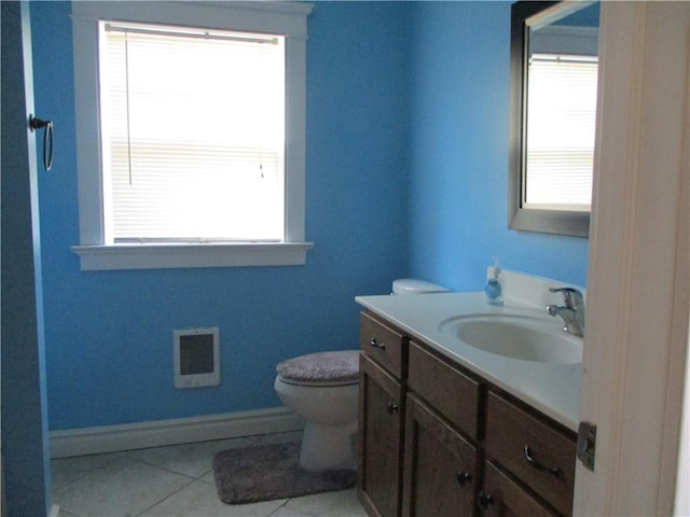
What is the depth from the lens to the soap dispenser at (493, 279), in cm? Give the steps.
Edge pixels: (494, 259), (496, 305)
Actual span across the line of sight ≈ 15.9 cm
Span in the image = sqrt((496 - 494)^2 + (305 - 259)^2) = 46 px
Focal length ≈ 540 px
Distance from the camera = focal length * actual span / span in the image = 540 * 15.9 / 46 = 186.7 cm
